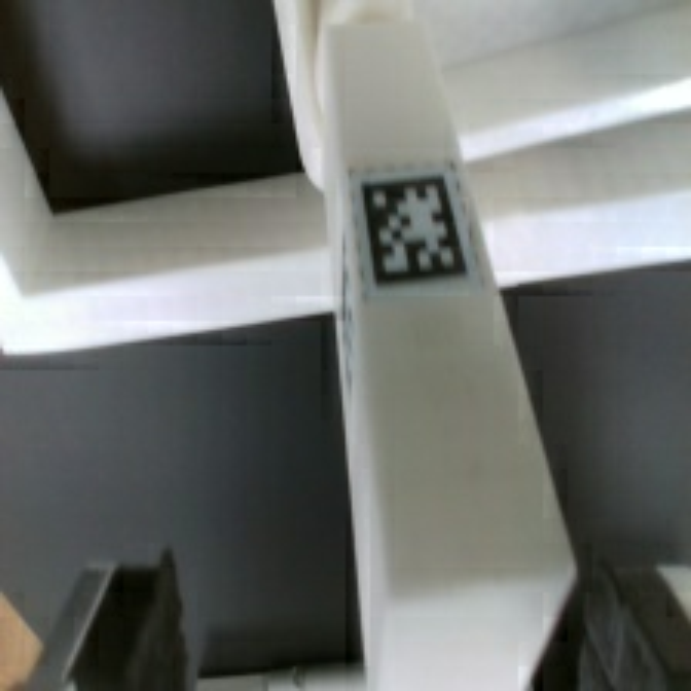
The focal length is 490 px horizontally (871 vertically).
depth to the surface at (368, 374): 9 cm.
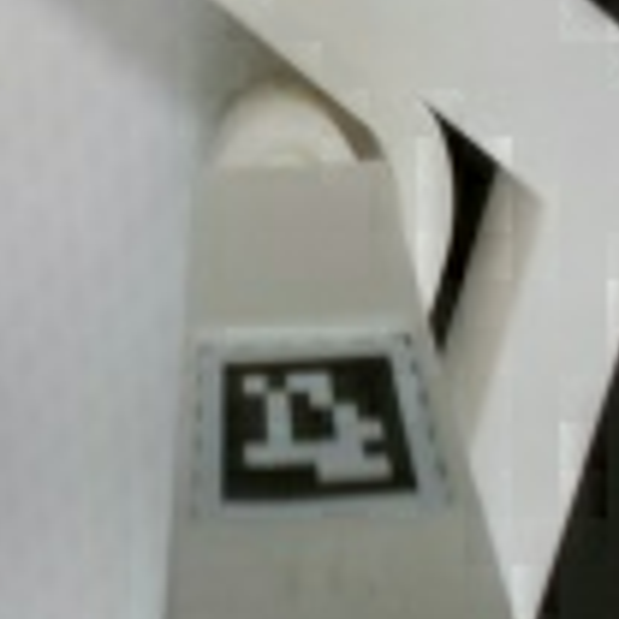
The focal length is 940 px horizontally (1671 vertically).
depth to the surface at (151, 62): 19 cm.
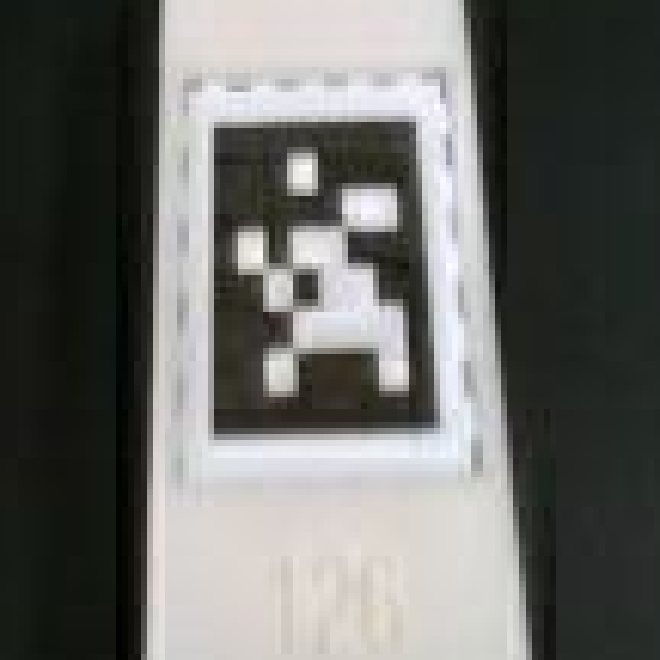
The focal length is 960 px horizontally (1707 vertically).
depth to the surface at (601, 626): 11 cm.
